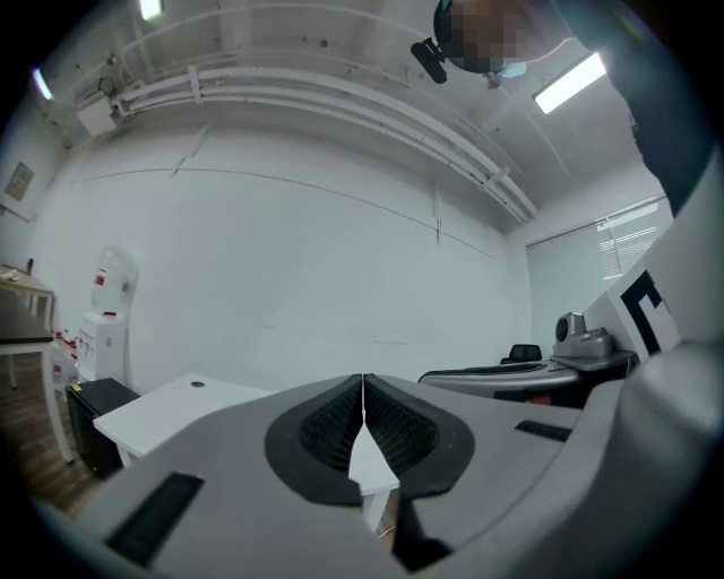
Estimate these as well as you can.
The point at column 324, row 265 further away than the point at column 346, row 158? Format: JSON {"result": false}
Of the point at column 299, row 297 and the point at column 481, row 178, is the latter farther from the camera? Format: JSON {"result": true}
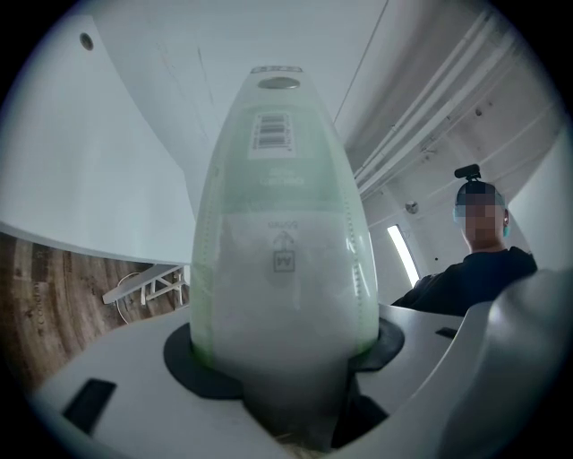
The point at column 393, row 173 further away than the point at column 220, row 120? Format: JSON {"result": true}
Of the point at column 165, row 279 and the point at column 390, row 287, is the latter farther from the camera? Format: JSON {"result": true}
